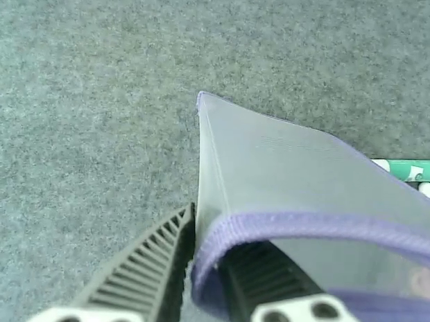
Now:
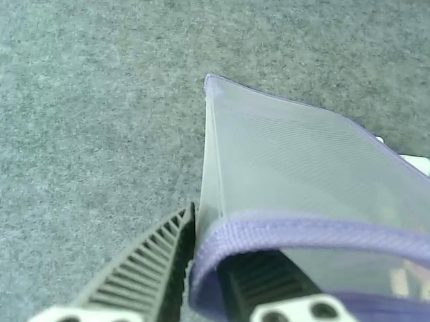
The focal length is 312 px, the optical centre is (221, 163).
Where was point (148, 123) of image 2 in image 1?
[116, 143]
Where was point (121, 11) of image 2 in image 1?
[81, 39]
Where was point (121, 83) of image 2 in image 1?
[86, 107]
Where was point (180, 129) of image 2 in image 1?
[148, 146]
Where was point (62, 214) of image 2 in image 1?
[37, 241]
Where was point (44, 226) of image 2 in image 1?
[21, 255]
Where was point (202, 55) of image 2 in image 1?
[163, 73]
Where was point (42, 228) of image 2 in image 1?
[19, 257]
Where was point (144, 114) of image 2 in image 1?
[111, 135]
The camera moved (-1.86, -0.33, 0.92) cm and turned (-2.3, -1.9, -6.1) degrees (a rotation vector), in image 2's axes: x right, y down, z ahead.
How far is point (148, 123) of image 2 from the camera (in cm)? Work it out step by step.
Same point in image 1: (116, 143)
Lens distortion: small
Without the rotation = (116, 143) rotated by (2.3, 1.9, 6.1) degrees = (130, 120)
Shift in x = 130 - 148 = -18 px
Pixels from centre = 130 - 221 = -91 px
Depth = (focal length × move right - pixels from centre × move ahead) / shift = (312 × (-1.86) - (-91) × 0.92) / (-18) = (-580.32 - (-83.72)) / (-18) = -496.6 / (-18) = 27.6 cm
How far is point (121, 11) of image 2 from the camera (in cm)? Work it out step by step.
Same point in image 1: (81, 39)
Lens distortion: small
Without the rotation = (81, 39) rotated by (2.3, 1.9, 6.1) degrees = (105, 12)
Shift in x = 105 - 121 = -16 px
Pixels from centre = 105 - 221 = -116 px
Depth = (focal length × move right - pixels from centre × move ahead) / shift = (312 × (-1.86) - (-116) × 0.92) / (-16) = (-580.32 - (-106.72)) / (-16) = -473.6 / (-16) = 29.6 cm
